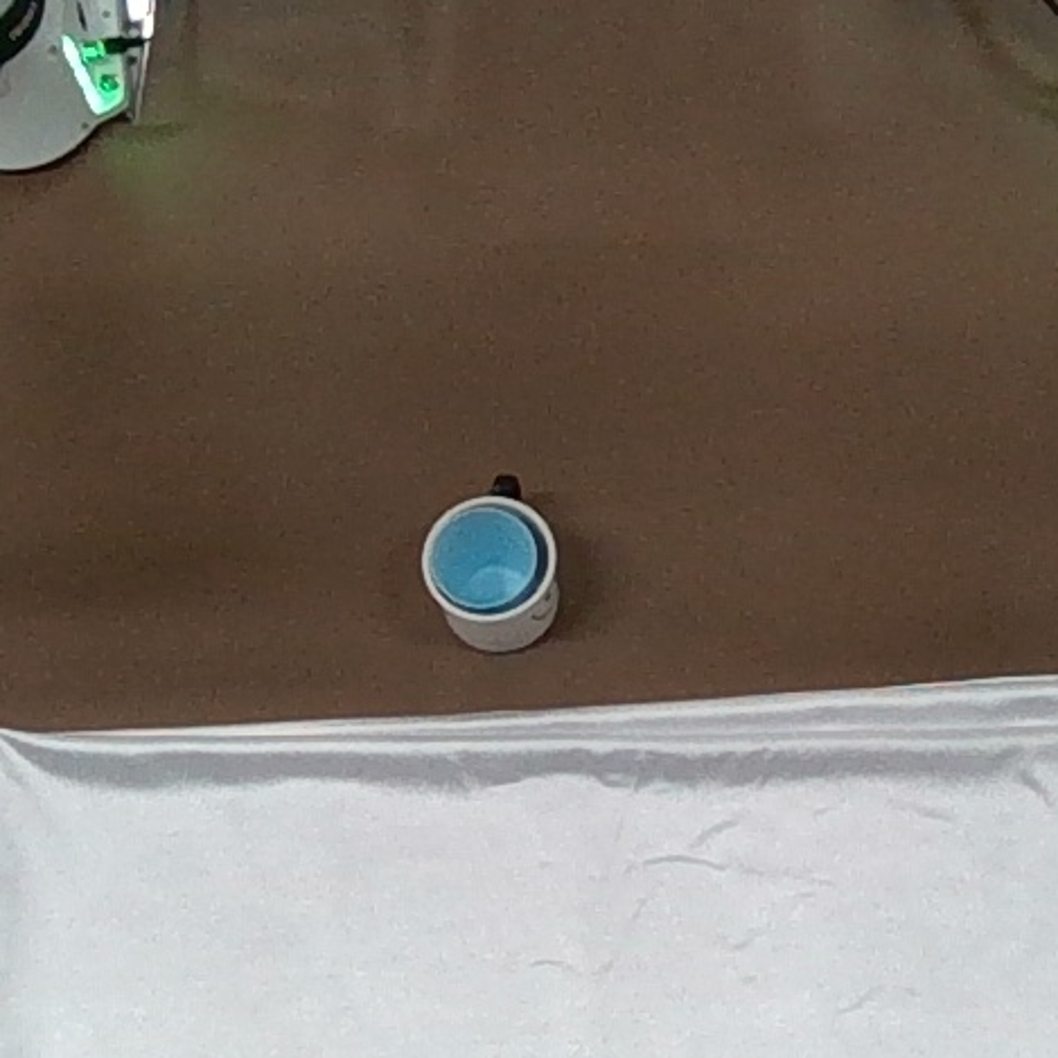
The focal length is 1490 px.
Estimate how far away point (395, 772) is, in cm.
107.2
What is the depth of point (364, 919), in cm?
104.9
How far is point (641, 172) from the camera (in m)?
1.25
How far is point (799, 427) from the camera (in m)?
1.18
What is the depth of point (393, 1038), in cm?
102.2
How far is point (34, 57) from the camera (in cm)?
118.8
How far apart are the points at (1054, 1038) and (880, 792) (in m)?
0.20
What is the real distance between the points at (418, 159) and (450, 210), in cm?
5.5
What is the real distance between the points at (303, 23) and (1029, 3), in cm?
64.6
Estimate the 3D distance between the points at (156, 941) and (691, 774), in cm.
39.7
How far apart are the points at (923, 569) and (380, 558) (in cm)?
41.8
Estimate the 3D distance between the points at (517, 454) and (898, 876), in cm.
43.9
